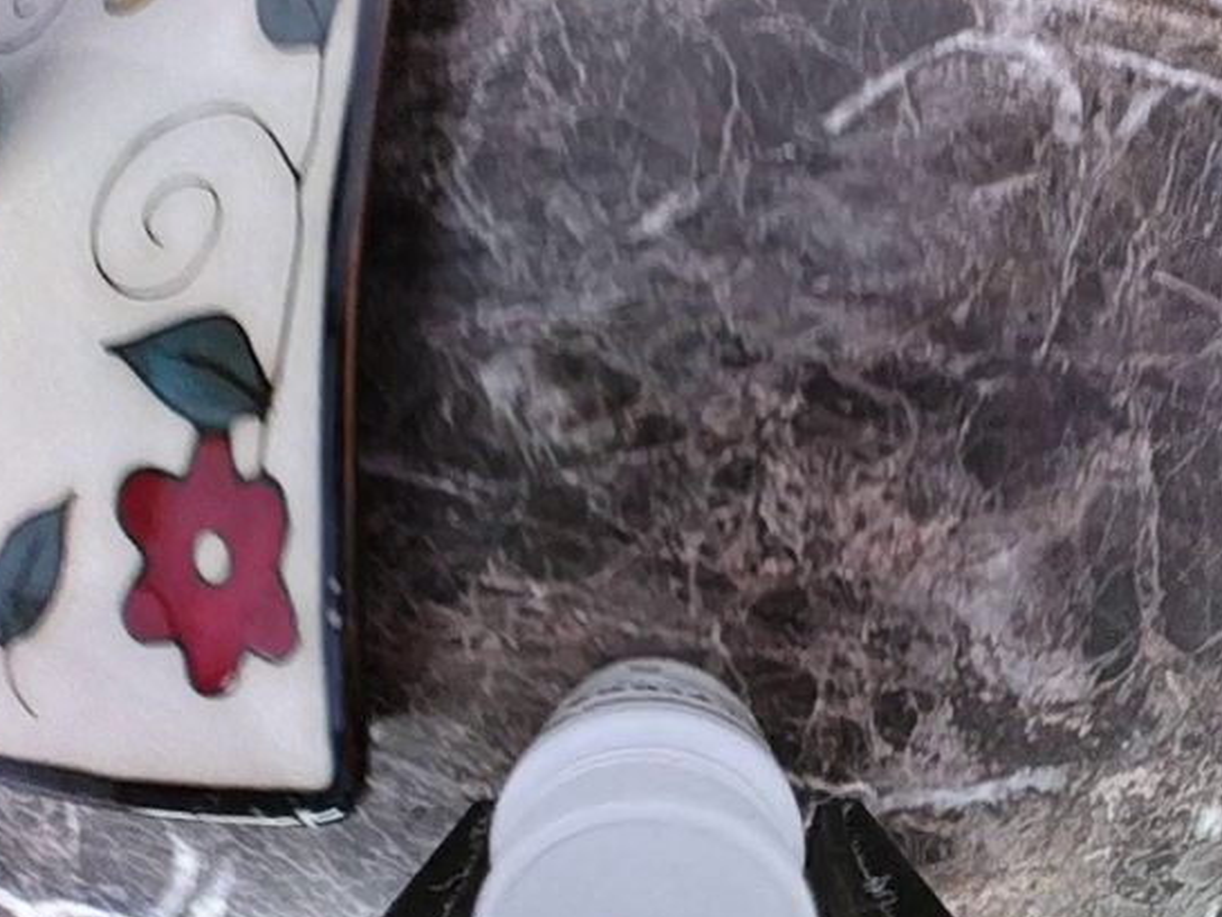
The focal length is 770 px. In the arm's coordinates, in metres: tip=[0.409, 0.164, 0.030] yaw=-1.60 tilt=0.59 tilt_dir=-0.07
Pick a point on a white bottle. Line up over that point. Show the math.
White bottle: at (646, 832)
Spot straight below the gripper: (665, 837)
Error right in the picture ≈ -0.001 m
Error up in the picture ≈ 0.016 m
Picture right, in the arm's axes = (cos(yaw), sin(yaw)) = (cos(-1.60), sin(-1.60)) = (-0.029, -1.000)
Picture up, in the arm's axes = (-sin(yaw), cos(yaw)) = (1.000, -0.029)
Move = error right * picture right + error up * picture up = -0.001 * (-0.029, -1.000) + 0.016 * (1.000, -0.029) = (0.016, 0.001) m
New position = tip + move = (0.409, 0.164) + (0.016, 0.001) = (0.425, 0.165) m
Distance to move = sqrt(0.016^2 + 0.001^2) = 0.016 m
Lined up before moving (within 0.02 m)? 0.016 < 0.02, so yes
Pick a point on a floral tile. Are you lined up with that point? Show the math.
Floral tile: at (162, 216)
Spot straight below the gripper: (665, 837)
Error right in the picture ≈ -0.087 m
Error up in the picture ≈ 0.096 m
Picture right, in the arm's axes = (cos(yaw), sin(yaw)) = (cos(-1.60), sin(-1.60)) = (-0.029, -1.000)
Picture up, in the arm's axes = (-sin(yaw), cos(yaw)) = (1.000, -0.029)
Move = error right * picture right + error up * picture up = -0.087 * (-0.029, -1.000) + 0.096 * (1.000, -0.029) = (0.099, 0.084) m
New position = tip + move = (0.409, 0.164) + (0.099, 0.084) = (0.508, 0.248) m
Distance to move = sqrt(0.099^2 + 0.084^2) = 0.130 m
Lined up (within 0.02 m)? 0.130 >= 0.02, so no
